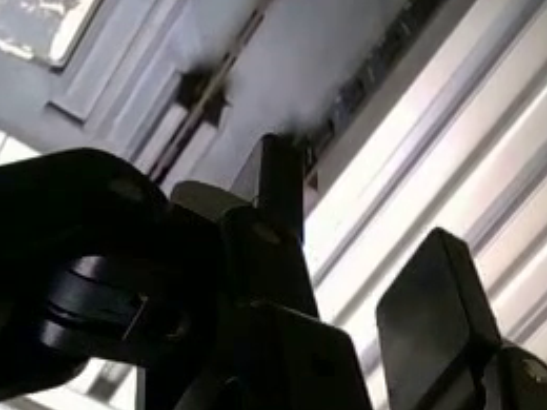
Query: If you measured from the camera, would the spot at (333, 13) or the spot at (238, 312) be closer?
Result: The spot at (238, 312)
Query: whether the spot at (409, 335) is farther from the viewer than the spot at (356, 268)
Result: Nope
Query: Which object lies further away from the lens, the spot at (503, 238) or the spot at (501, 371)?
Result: The spot at (503, 238)
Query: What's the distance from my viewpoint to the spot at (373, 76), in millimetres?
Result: 257 mm
